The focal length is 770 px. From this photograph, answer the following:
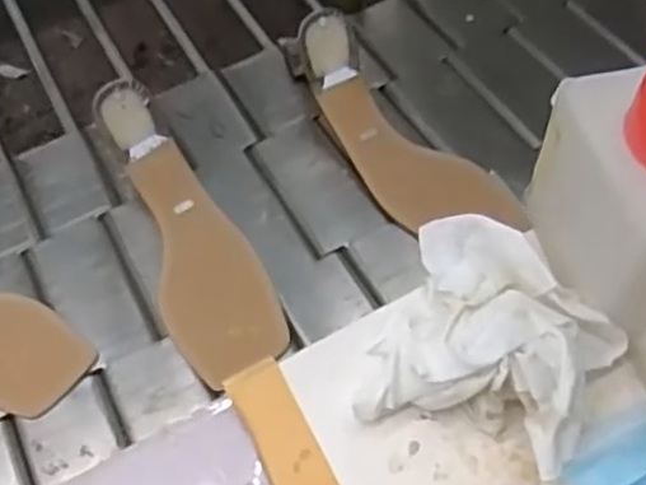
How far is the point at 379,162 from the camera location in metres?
0.594

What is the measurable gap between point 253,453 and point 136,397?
0.395ft

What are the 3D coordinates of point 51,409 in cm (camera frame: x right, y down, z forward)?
(-17.9, 11.0, 49.9)

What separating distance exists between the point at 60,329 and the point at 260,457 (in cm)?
19.8

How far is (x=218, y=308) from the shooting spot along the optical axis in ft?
1.747

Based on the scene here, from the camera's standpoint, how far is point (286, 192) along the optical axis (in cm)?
59.7

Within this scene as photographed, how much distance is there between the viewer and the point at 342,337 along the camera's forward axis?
46.1 cm

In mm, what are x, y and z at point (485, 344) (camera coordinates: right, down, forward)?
(85, 53, 403)

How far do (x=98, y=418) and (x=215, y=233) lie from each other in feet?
0.505

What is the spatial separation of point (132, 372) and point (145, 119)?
0.188m

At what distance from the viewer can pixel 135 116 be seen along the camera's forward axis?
0.566 m

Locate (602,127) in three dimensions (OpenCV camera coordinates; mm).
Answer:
(144, -59, 403)

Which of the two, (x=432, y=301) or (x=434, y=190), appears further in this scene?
(x=434, y=190)

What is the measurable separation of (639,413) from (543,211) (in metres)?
0.130

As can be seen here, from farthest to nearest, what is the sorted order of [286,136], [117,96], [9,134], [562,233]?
1. [9,134]
2. [286,136]
3. [117,96]
4. [562,233]

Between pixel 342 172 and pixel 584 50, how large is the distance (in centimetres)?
29.7

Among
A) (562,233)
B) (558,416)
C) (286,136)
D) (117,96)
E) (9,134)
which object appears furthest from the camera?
(9,134)

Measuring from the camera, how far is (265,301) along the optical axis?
0.535 metres

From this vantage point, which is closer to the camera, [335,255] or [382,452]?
[382,452]

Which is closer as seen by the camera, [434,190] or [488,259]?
[488,259]

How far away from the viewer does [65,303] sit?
1.800 ft

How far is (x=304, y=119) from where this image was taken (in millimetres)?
642

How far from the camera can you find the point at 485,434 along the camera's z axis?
0.419 metres
